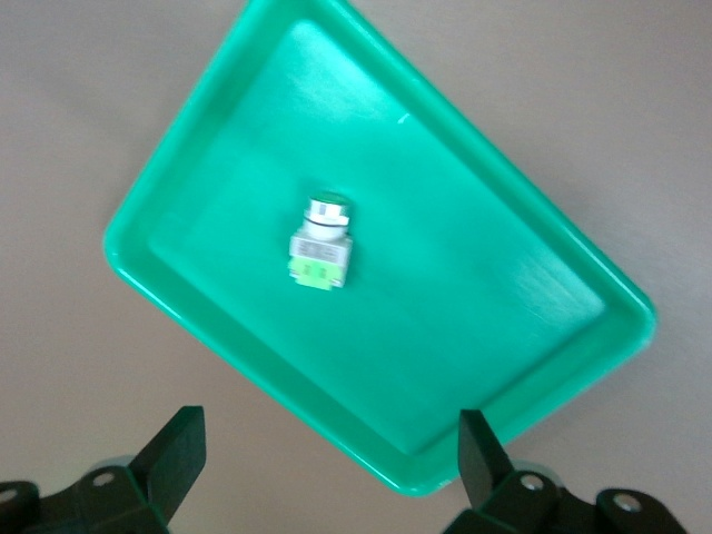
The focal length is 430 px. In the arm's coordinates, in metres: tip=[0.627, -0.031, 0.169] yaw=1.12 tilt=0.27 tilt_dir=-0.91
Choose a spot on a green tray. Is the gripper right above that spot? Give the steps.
Green tray: pixel (475, 303)
Going straight down, the gripper lands at: (373, 278)
Offset right in the image ≈ 0.076 m
Offset up in the image ≈ -0.018 m
Image right, in the arm's axes = (cos(yaw), sin(yaw)) = (cos(1.12), sin(1.12)) = (0.436, 0.900)
Image up, in the arm's axes = (-sin(yaw), cos(yaw)) = (-0.900, 0.436)
Move = offset right × image right + offset up × image up = 0.076 × (0.436, 0.900) + (-0.018) × (-0.900, 0.436) = (0.049, 0.061) m
Goal = tip + move = (0.627, -0.031) + (0.049, 0.061) = (0.676, 0.030) m
Distance to move = √(0.049² + 0.061²) = 0.078 m
Lined up (within 0.02 m)? 0.078 ≥ 0.02, so no
